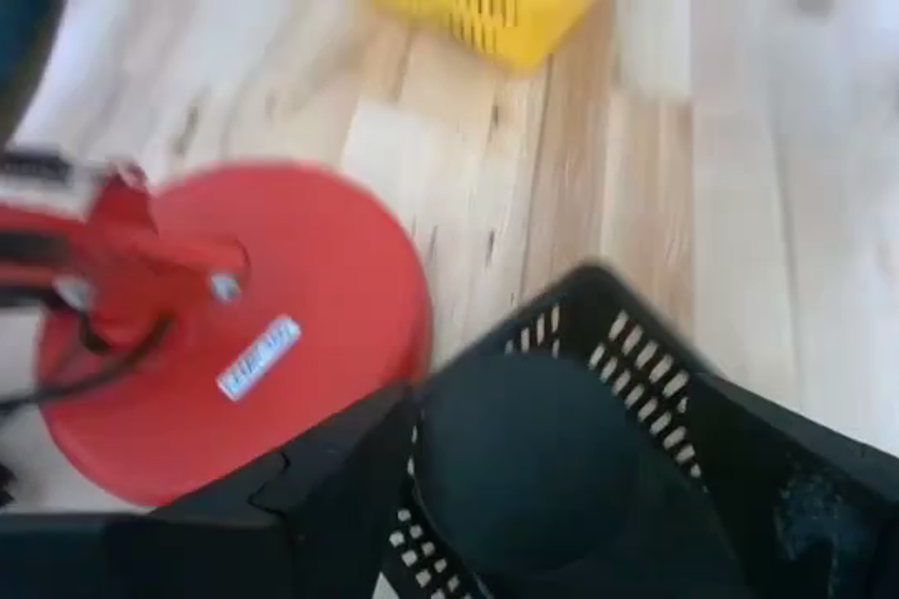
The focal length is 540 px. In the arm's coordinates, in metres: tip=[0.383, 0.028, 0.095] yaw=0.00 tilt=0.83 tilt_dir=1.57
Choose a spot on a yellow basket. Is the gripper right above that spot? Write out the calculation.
Yellow basket: at (513, 30)
Spot straight below the gripper: (556, 405)
Gap right in the image ≈ -0.007 m
Gap up in the image ≈ 0.213 m
Image right, in the arm's axes = (cos(yaw), sin(yaw)) = (cos(0.00), sin(0.00)) = (1.000, 0.000)
Image up, in the arm's axes = (-sin(yaw), cos(yaw)) = (0.000, 1.000)
Move = gap right × image right + gap up × image up = -0.007 × (1.000, 0.000) + 0.213 × (0.000, 1.000) = (-0.007, 0.213) m
Target = tip + move = (0.383, 0.028) + (-0.007, 0.213) = (0.376, 0.241) m
Length of the move = √((-0.007)² + 0.213²) = 0.213 m
Lined up (within 0.02 m)? 0.213 ≥ 0.02, so no
